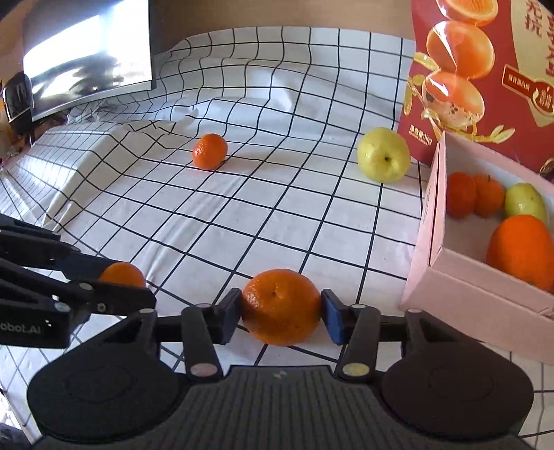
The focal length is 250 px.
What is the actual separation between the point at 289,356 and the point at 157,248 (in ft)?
0.49

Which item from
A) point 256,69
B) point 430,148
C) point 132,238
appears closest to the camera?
point 132,238

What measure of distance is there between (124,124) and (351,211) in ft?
1.23

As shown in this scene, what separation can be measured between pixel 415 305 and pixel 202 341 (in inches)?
5.61

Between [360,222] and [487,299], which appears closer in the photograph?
[487,299]

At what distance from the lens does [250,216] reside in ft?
0.79

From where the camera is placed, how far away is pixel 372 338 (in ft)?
0.24

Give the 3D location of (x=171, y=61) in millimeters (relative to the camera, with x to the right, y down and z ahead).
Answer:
(-208, -331, 386)

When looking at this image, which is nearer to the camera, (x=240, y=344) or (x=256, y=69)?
(x=240, y=344)

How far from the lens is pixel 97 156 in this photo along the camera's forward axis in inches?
11.93

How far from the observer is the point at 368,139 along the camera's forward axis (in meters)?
0.25

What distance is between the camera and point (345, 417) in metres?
0.04

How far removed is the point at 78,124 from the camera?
1.296 feet

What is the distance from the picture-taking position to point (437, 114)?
248 mm

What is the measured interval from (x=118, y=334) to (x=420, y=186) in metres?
0.31

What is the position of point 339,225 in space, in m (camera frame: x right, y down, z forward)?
(0.054, -0.007, 0.228)

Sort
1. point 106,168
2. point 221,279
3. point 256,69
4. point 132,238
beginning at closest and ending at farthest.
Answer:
point 221,279 < point 132,238 < point 106,168 < point 256,69

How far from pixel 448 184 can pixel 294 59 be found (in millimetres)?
311

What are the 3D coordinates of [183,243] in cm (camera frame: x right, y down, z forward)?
(-8.6, 0.9, 21.8)

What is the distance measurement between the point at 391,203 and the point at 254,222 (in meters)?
0.14

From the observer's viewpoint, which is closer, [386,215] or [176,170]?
[386,215]

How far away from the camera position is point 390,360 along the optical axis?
0.450 feet

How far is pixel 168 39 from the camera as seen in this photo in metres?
0.38
